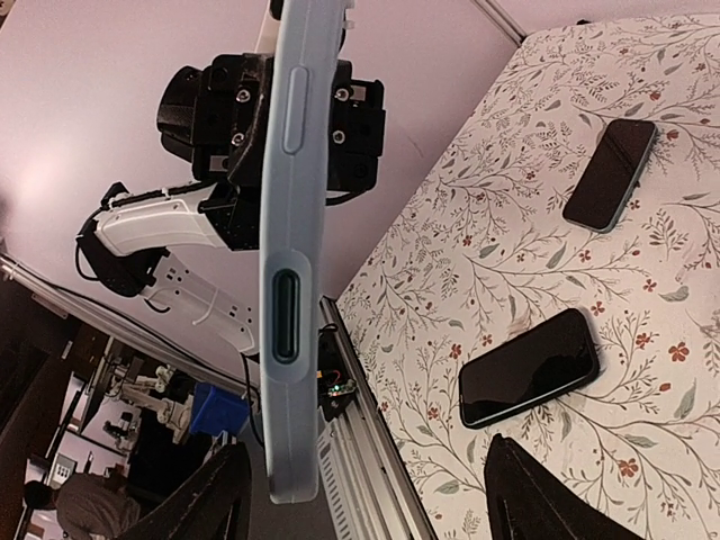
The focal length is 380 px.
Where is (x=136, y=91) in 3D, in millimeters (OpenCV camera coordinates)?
(-414, -326, 570)

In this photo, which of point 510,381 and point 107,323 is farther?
point 107,323

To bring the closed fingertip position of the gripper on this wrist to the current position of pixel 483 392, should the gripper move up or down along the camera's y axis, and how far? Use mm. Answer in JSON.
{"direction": "down", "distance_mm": 71}

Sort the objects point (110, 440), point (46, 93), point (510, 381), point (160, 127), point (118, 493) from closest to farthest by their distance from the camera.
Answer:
1. point (160, 127)
2. point (510, 381)
3. point (46, 93)
4. point (118, 493)
5. point (110, 440)

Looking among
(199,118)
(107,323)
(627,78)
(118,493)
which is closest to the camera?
(199,118)

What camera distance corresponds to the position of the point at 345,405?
554 millimetres

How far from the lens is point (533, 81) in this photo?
21.90 inches

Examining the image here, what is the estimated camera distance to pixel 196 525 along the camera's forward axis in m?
0.063

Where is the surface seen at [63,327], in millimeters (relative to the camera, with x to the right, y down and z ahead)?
(-754, 150, 760)

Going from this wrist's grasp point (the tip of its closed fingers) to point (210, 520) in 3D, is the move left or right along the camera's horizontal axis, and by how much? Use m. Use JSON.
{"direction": "left", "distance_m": 0.036}

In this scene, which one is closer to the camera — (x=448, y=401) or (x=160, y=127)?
(x=160, y=127)

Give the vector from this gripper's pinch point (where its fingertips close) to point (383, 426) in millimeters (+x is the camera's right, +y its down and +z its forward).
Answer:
(27, 155, 380)

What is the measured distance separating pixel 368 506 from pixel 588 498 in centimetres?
27.4

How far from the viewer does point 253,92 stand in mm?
161

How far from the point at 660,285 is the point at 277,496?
1.077 feet

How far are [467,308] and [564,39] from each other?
1.689ft

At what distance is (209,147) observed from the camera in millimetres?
189

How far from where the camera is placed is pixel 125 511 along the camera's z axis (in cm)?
193.0

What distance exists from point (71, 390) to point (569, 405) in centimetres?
451.2

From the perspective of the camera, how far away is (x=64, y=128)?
0.549 m

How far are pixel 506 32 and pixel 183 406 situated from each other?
1563 mm

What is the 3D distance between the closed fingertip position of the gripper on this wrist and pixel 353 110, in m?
0.166

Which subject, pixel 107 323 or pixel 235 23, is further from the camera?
pixel 107 323

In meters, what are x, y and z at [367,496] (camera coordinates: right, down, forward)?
(0.007, 0.283, 0.420)

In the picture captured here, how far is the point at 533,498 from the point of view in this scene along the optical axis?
60 millimetres

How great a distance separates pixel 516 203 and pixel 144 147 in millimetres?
641

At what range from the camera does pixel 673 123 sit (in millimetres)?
296
